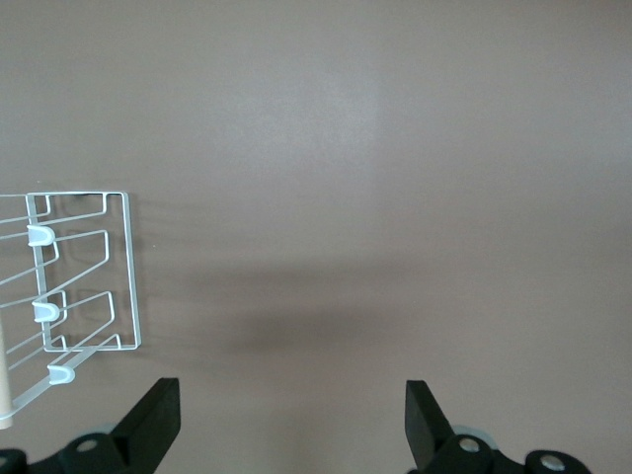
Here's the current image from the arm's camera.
The scene depth at pixel (562, 19) is 19.9 in.
The depth of pixel (481, 323) is 22.5 in.
The actual distance between pixel (297, 181) and pixel (84, 51) is close to 12.8 in.
The camera is separated from pixel (297, 181) by 20.9 in.
Looking through the camera, pixel (154, 357) is about 22.3 in away.
In the real scene, pixel (481, 323) and pixel (154, 357) are separated by 19.3 in, point to point.
The camera's distance to pixel (42, 173) comes out to 20.5 in.
